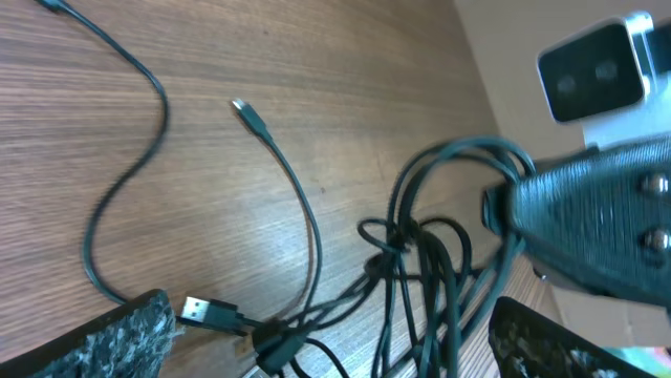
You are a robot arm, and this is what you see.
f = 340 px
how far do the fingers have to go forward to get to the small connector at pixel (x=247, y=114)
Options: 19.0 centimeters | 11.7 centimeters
19.0 centimeters

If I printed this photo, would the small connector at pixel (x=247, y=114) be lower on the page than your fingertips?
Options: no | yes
no

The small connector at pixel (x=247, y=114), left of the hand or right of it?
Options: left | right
left

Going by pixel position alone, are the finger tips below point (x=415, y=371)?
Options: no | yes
no

